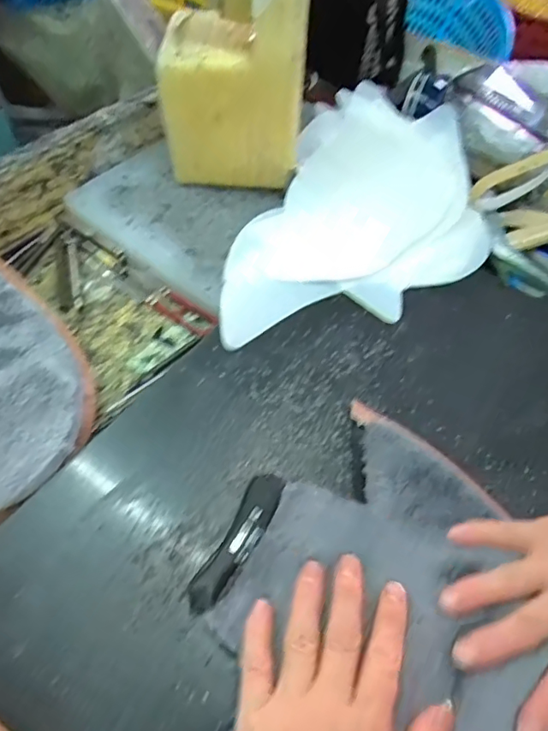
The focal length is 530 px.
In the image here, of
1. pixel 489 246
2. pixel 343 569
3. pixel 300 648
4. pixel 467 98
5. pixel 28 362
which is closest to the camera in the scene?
pixel 300 648

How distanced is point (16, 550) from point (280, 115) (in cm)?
38.0

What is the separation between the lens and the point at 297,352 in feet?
1.361

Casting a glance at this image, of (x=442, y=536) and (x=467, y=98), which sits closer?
(x=442, y=536)

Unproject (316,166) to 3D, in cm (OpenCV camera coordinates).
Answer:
(4.1, -19.1, 50.8)

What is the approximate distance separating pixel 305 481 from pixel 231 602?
0.281 feet

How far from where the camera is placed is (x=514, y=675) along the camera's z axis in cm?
28.0

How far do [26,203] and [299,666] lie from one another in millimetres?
433

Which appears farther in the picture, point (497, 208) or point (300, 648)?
point (497, 208)

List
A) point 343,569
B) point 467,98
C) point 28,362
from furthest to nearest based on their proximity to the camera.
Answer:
point 467,98, point 28,362, point 343,569

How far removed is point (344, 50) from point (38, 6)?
38.28 inches

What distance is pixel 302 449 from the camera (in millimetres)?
364

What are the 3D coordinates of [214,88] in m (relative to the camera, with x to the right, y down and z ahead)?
(-0.049, -0.226, 0.432)

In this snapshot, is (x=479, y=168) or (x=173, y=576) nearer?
(x=173, y=576)

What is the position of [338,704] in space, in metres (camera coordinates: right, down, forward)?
(0.031, 0.162, 0.253)

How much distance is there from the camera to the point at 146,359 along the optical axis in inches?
17.05

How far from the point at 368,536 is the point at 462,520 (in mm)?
62

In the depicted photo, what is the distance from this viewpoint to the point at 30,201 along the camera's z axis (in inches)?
18.91

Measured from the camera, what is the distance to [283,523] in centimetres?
32.0

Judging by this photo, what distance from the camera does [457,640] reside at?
287 mm

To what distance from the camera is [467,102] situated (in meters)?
0.539

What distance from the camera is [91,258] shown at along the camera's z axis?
0.486 meters

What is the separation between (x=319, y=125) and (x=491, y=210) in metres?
0.184
